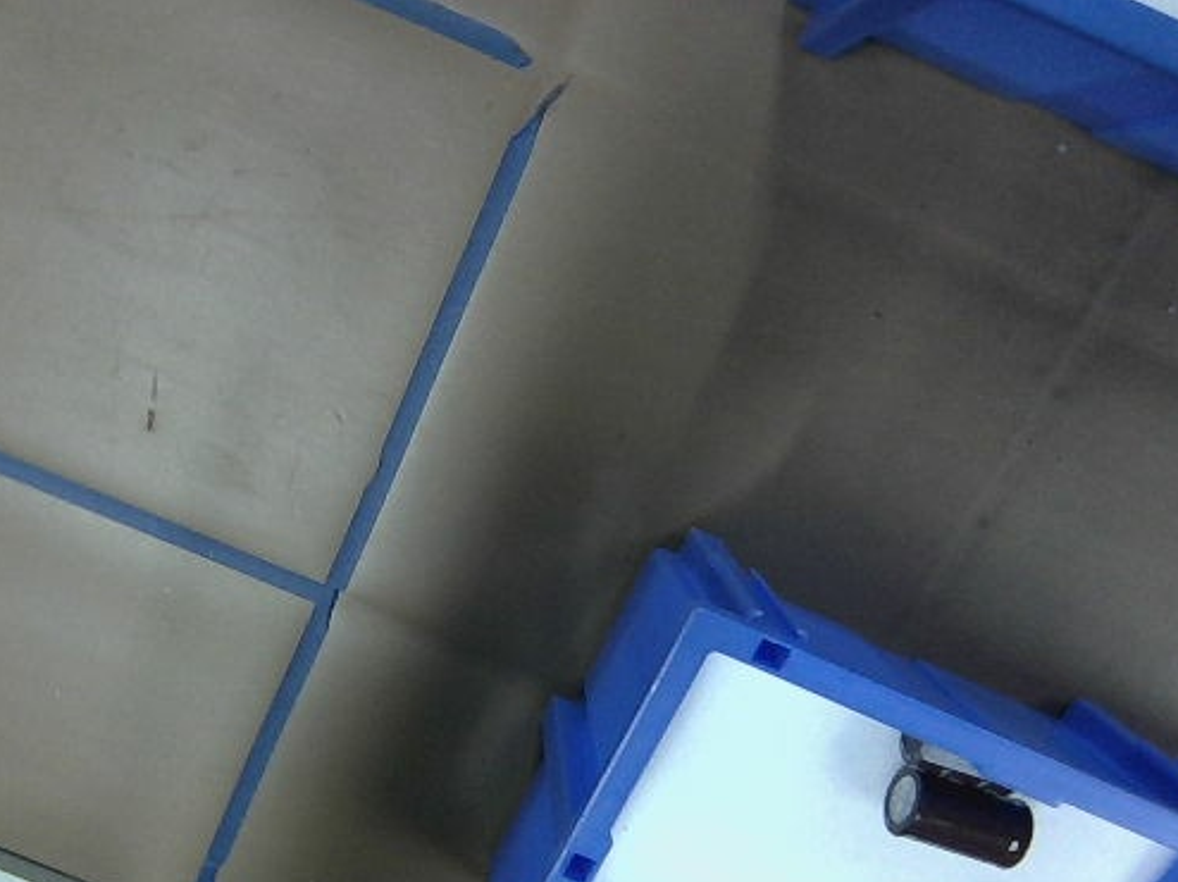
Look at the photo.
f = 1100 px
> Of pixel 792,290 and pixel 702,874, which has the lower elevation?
pixel 792,290
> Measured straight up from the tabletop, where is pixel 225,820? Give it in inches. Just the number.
0.0
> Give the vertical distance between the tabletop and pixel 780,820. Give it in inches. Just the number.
1.0
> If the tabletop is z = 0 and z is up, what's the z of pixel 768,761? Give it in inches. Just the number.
1.0
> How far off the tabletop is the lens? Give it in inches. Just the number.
18.3
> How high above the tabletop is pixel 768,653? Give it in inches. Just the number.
5.2
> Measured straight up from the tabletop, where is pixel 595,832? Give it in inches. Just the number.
5.3
